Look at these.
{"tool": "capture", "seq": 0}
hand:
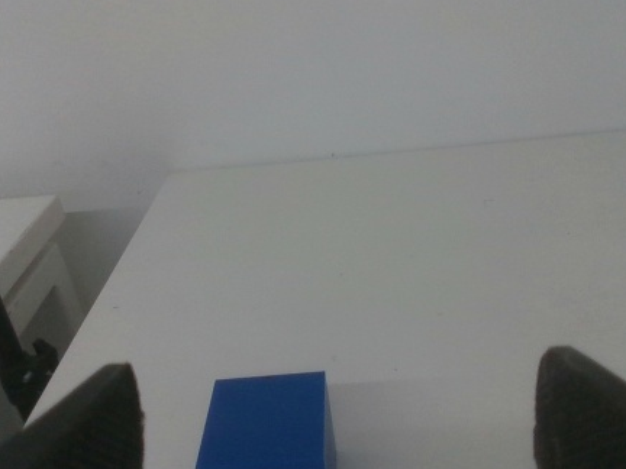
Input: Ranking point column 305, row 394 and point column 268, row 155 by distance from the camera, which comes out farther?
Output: point column 268, row 155
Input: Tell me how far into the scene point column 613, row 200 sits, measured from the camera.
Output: 49.5 centimetres
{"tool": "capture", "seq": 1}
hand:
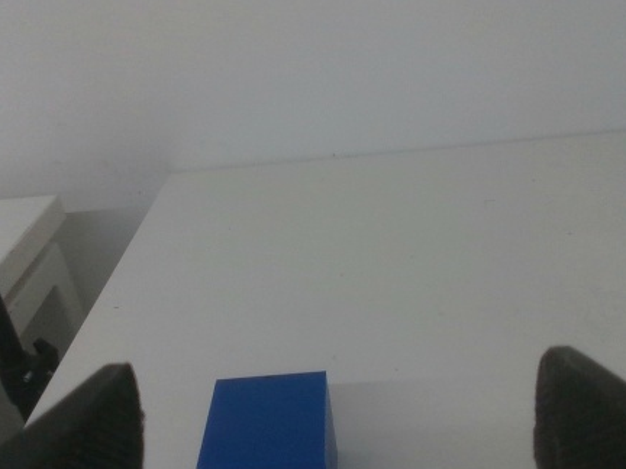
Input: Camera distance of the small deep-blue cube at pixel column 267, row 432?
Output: 26.9 centimetres
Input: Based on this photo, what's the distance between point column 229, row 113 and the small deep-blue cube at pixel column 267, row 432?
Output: 40.4 centimetres
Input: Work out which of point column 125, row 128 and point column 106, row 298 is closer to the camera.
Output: point column 106, row 298
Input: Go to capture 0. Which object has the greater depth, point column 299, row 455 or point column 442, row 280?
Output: point column 442, row 280
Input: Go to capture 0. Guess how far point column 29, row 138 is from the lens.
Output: 64.8 centimetres
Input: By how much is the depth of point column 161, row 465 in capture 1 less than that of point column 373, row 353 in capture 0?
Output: 5.1 centimetres
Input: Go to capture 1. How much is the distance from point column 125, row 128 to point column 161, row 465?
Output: 38.9 centimetres
